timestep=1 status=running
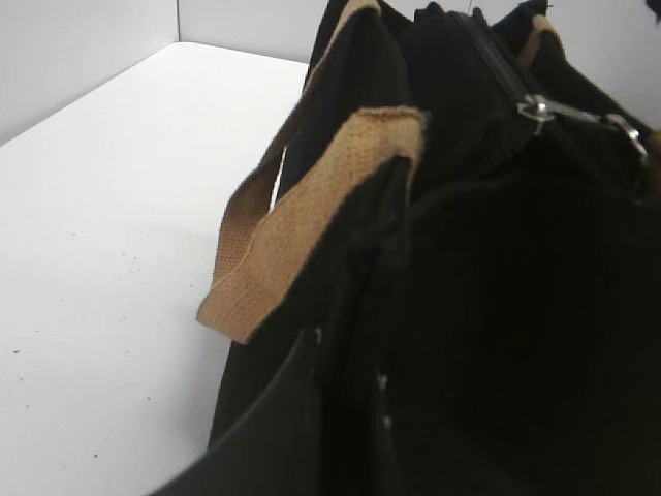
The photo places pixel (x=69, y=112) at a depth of 510 millimetres.
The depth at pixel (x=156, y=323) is 295 millimetres.
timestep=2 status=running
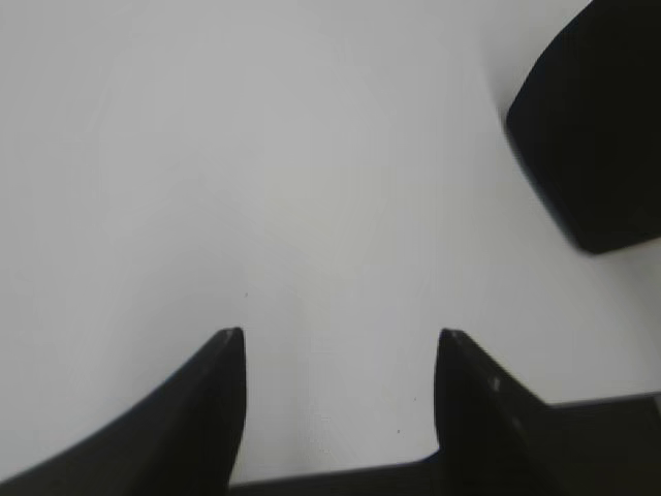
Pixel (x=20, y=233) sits 334 millimetres from the camera.
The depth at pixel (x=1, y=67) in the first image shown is 433 millimetres.
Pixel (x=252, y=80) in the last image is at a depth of 429 millimetres.
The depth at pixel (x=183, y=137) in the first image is 488 millimetres.
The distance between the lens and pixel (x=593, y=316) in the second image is 335 millimetres.
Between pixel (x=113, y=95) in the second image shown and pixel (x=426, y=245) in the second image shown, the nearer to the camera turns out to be pixel (x=426, y=245) in the second image shown.
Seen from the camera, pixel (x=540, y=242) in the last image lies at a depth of 362 millimetres.
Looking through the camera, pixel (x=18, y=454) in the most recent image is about 263 millimetres away.
